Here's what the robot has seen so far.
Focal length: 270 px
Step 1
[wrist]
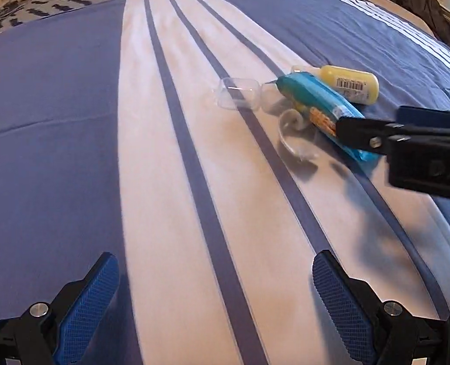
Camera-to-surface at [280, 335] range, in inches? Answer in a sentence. The surface at [280, 335] lies at roughly 4.1 inches from the camera.
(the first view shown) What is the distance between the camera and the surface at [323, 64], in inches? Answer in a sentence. The estimated depth of the surface at [323, 64] from the camera is 10.7 inches.
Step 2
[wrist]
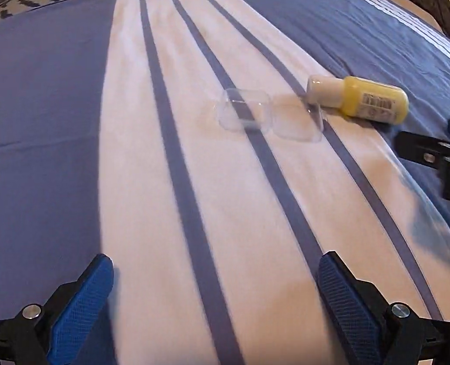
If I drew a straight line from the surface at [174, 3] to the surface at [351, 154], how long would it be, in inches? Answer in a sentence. The distance of the surface at [174, 3] from the surface at [351, 154] is about 14.1 inches.
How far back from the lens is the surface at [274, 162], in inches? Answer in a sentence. Looking through the camera, the surface at [274, 162] is about 6.2 inches away.
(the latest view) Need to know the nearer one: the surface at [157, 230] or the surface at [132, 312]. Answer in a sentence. The nearer to the camera, of the surface at [157, 230] and the surface at [132, 312], is the surface at [132, 312].
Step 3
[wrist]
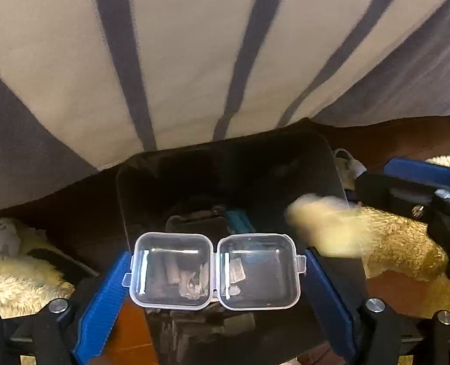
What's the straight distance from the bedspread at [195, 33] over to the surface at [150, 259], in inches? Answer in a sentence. distance from the bedspread at [195, 33] to the surface at [150, 259] is roughly 3.6 inches
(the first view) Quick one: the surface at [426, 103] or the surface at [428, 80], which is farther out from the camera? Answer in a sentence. Of the surface at [428, 80] and the surface at [426, 103], the camera is farther from the surface at [428, 80].
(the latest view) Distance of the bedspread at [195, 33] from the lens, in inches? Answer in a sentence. Looking through the camera, the bedspread at [195, 33] is about 3.5 inches away.
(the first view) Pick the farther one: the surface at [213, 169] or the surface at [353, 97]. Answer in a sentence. Of the surface at [213, 169] and the surface at [353, 97], the one sitting further away is the surface at [353, 97].
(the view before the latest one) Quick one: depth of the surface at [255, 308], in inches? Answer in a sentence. The surface at [255, 308] appears at a camera distance of 4.3 inches.
